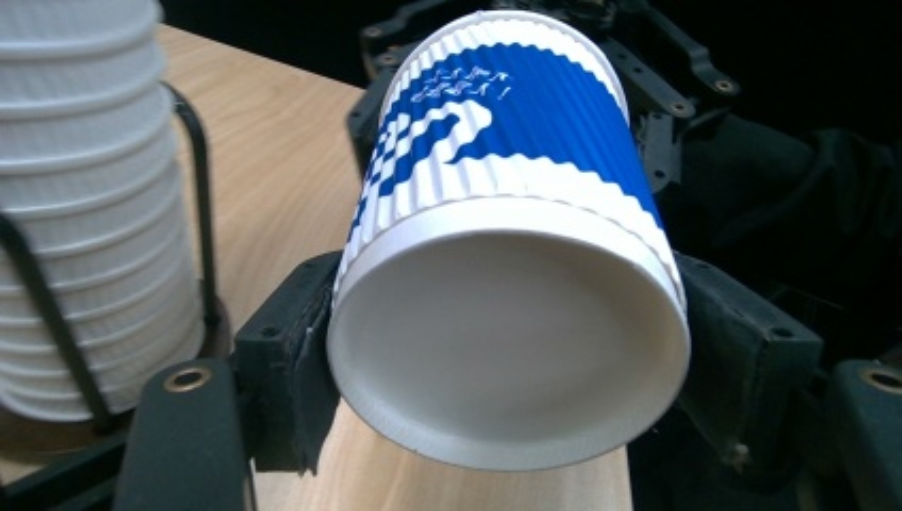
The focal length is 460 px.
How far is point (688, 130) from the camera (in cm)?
15.3
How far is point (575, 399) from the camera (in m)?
0.078
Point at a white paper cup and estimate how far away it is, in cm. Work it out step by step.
Location: (509, 333)
Opposite edges: (334, 297), (651, 198)
Apparent size = √((651 − 334)² + (297 − 198)²) = 332 px
True size ≈ 5.3 cm
Distance = focal length × true size ÷ apparent size = 460 × 5.3 ÷ 332 = 7.3 cm
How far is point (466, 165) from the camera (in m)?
0.069
